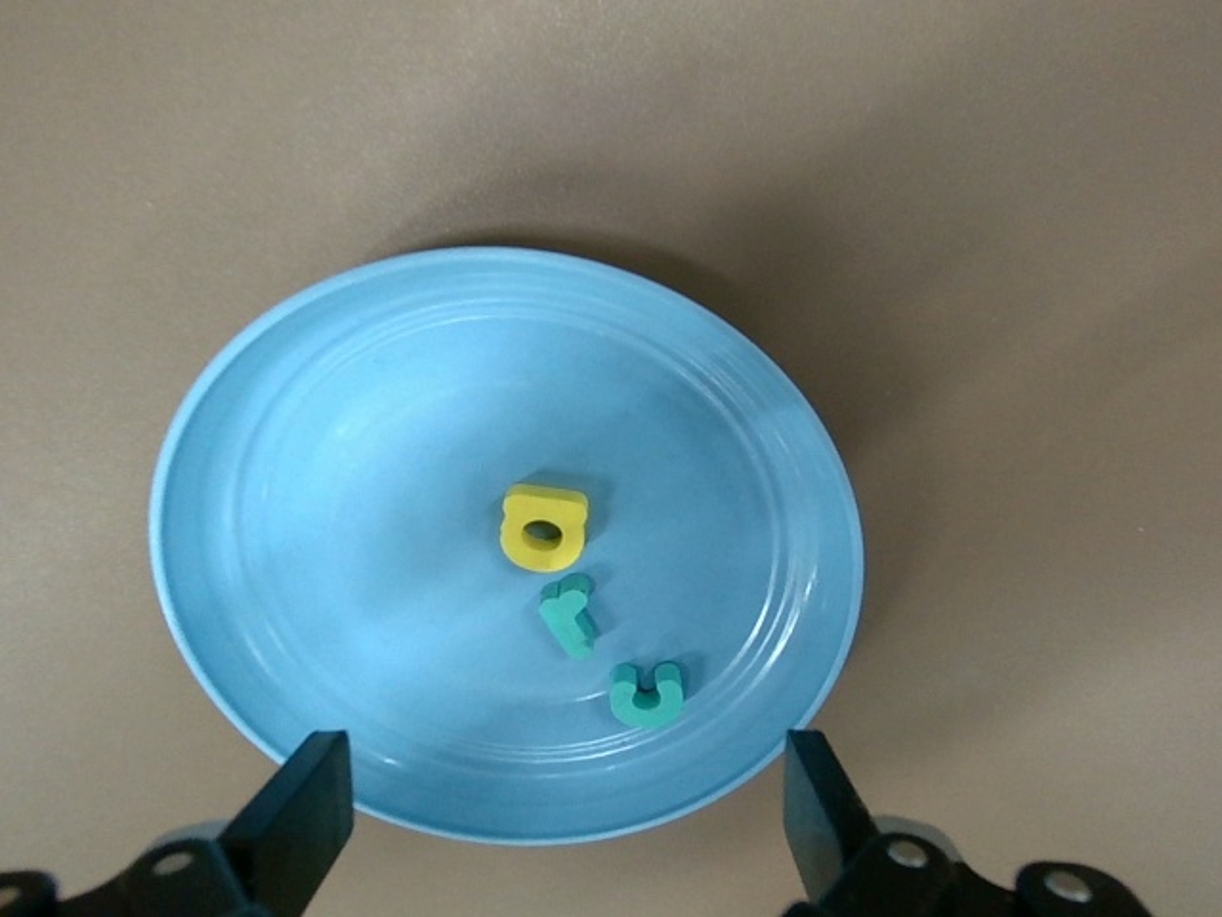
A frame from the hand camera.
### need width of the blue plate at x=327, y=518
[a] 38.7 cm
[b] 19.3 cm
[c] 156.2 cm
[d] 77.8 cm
b

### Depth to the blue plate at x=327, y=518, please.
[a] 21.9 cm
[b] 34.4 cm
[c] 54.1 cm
a

